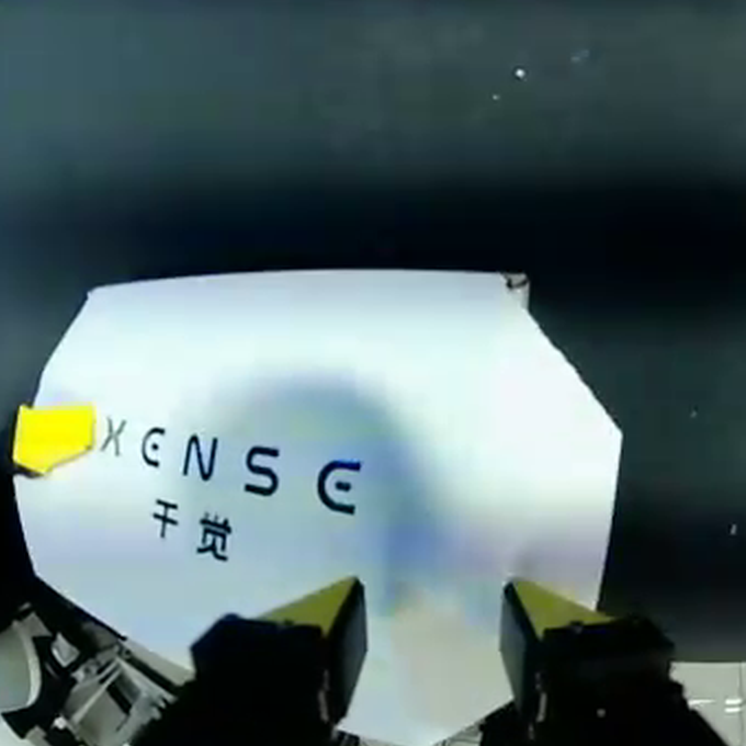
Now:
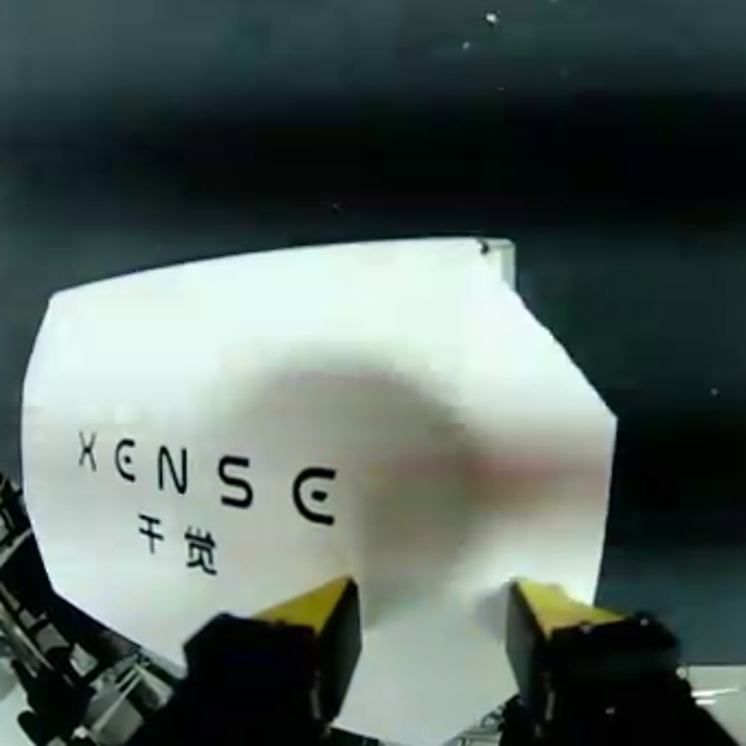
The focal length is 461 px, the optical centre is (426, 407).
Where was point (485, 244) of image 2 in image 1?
[509, 280]
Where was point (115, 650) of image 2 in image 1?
[97, 641]
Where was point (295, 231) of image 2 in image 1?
[329, 255]
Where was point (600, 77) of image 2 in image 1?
[618, 133]
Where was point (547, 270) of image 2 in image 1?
[561, 303]
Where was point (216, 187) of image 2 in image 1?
[251, 206]
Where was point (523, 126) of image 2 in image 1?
[546, 174]
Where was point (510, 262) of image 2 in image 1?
[527, 295]
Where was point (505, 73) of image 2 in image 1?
[533, 123]
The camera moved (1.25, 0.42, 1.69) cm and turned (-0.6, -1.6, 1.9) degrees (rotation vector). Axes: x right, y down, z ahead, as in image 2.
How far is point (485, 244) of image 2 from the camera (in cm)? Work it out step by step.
Same point in image 1: (509, 280)
Lens distortion: too large to triangulate
Depth by eye: about 10.7 cm
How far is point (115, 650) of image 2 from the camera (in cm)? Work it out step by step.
Same point in image 1: (97, 641)
Lens distortion: too large to triangulate
Depth by eye: about 188.6 cm
